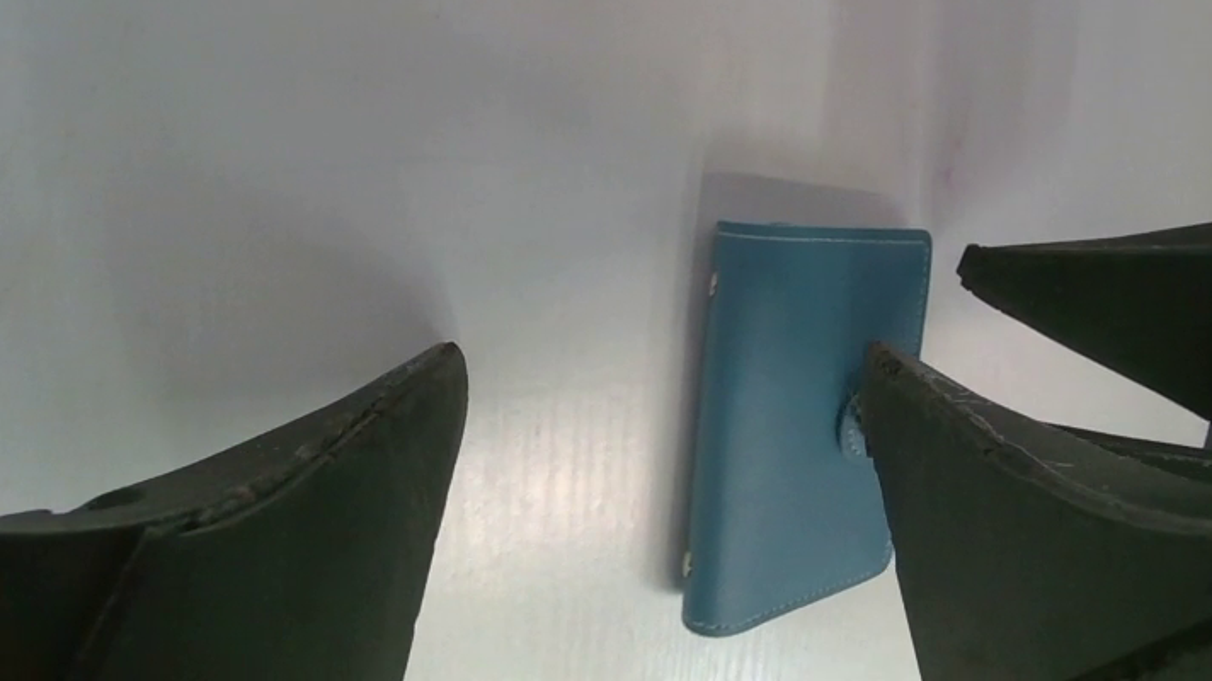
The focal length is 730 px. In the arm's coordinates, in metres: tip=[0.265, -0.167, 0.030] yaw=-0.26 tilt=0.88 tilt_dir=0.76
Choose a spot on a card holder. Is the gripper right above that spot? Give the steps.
Card holder: pixel (816, 288)
Where the gripper would land: (601, 336)
Gap right in the image: about 0.052 m
Gap up in the image: about 0.009 m
Image right, in the arm's axes = (cos(yaw), sin(yaw)) = (cos(-0.26), sin(-0.26)) = (0.966, -0.257)
Image up, in the arm's axes = (-sin(yaw), cos(yaw)) = (0.257, 0.966)
Move = gap right * image right + gap up * image up = 0.052 * (0.966, -0.257) + 0.009 * (0.257, 0.966) = (0.053, -0.005) m
Goal = tip + move = (0.265, -0.167) + (0.053, -0.005) = (0.318, -0.172) m
Length of the move = sqrt(0.053^2 + (-0.005)^2) = 0.053 m
Lined up (within 0.02 m)? 0.053 >= 0.02, so no
